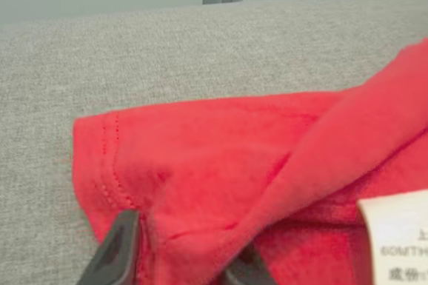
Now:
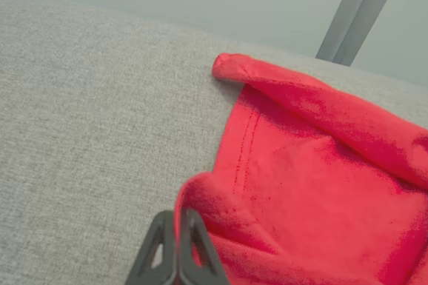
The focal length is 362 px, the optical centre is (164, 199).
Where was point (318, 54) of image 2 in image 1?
[203, 0]
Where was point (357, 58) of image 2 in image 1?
out of view
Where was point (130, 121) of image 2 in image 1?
out of view
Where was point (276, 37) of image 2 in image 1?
out of view
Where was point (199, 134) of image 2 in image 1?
out of view
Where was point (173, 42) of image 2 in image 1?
out of view
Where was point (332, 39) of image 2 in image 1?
out of view
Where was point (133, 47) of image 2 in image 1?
out of view
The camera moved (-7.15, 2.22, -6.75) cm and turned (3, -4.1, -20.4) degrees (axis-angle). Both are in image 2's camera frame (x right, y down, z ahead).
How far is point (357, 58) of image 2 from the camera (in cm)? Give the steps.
Same point in image 1: out of view, so can't triangulate
Depth ~ 62.1 cm
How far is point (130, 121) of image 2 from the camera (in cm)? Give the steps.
Same point in image 1: out of view, so can't triangulate
Depth ~ 20.4 cm
